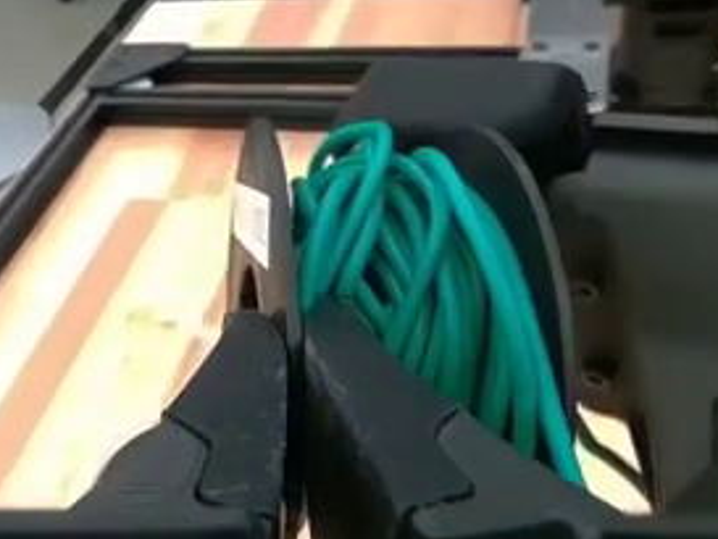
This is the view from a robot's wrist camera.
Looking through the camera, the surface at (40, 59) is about 215.1 centimetres away.
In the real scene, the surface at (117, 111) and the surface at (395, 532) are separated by 56.2 centimetres, point to point.
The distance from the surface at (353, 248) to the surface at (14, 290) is 42.2 centimetres.
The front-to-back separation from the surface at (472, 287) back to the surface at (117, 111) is 47.2 centimetres.
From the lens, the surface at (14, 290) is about 48.0 centimetres away.
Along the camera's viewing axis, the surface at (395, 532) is 6.4 centimetres out.
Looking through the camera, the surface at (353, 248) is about 11.1 centimetres away.
